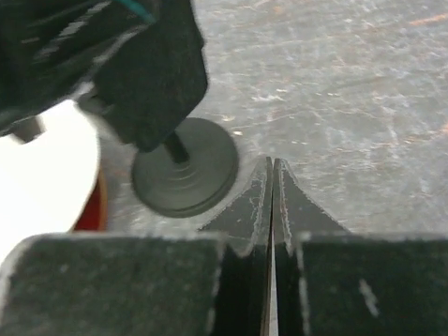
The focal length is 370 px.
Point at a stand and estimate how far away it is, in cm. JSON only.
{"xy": [181, 178], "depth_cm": 36.6}
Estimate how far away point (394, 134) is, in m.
0.394
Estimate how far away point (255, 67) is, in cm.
46.7
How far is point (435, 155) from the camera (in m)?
0.376
